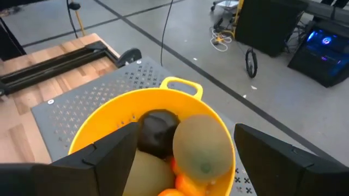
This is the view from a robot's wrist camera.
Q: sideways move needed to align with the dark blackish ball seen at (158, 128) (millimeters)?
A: Left 26 mm
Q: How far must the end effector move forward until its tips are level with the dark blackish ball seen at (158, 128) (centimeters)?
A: 7.0 cm
